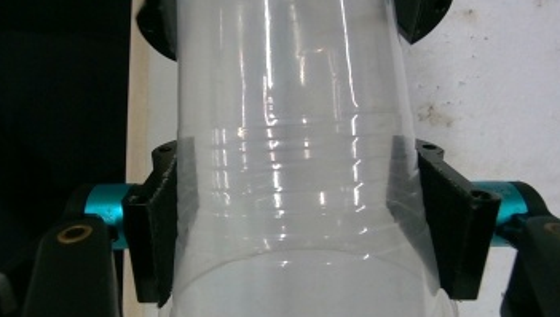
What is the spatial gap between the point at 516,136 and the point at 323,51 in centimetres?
19.9

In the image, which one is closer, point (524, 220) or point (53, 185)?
point (524, 220)

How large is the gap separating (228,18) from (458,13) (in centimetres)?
21.6

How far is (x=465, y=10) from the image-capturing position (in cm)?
23.0

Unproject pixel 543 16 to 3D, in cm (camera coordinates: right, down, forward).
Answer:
(17.0, -9.2, 23.2)

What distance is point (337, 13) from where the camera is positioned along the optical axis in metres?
0.07

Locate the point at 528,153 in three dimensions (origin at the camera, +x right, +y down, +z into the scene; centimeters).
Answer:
(14.7, -0.3, 21.5)

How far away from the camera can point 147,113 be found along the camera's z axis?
0.21 metres

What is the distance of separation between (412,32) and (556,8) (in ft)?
0.63

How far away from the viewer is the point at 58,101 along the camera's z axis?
348 mm

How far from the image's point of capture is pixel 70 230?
2.50 inches

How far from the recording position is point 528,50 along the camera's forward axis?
0.23 metres

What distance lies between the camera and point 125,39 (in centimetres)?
38.2

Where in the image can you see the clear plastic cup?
(294, 153)

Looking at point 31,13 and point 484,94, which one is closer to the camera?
point 484,94

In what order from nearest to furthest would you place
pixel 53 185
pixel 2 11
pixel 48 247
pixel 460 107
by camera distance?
pixel 48 247, pixel 460 107, pixel 53 185, pixel 2 11

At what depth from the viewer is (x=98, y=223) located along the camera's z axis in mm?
66

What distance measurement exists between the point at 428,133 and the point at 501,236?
0.485 feet
